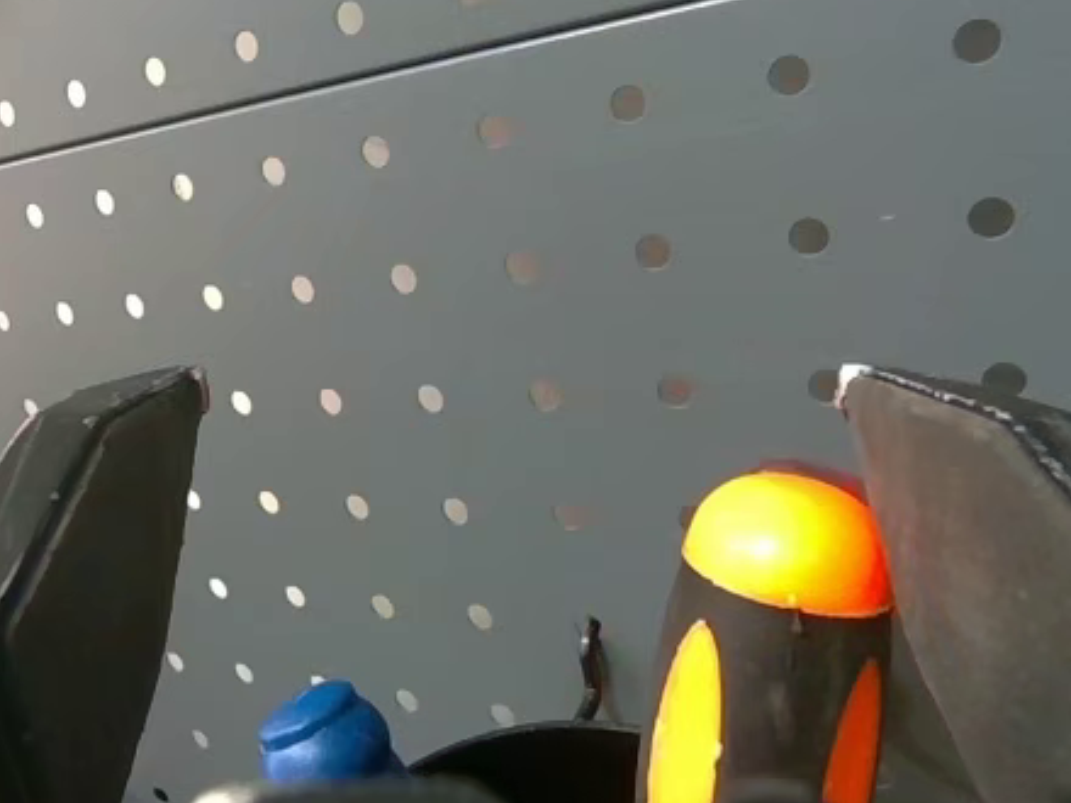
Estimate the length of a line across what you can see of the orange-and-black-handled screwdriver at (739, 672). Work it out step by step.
Physical size ≈ 3.0 cm
Edges: (658, 664), (881, 687)
Apparent size = sqrt((881 - 658)^2 + (687 - 664)^2) = 224 px
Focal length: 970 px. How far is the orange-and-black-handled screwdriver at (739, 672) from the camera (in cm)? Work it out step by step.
Depth = focal length * physical size / apparent size = 970 * 3.0 / 224 = 13.0 cm
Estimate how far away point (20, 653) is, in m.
0.064
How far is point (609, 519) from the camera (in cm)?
17.6
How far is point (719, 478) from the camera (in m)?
0.162
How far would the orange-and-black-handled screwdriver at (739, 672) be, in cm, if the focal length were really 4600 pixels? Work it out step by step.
Depth = focal length * physical size / apparent size = 4600 * 3.0 / 224 = 61.6 cm
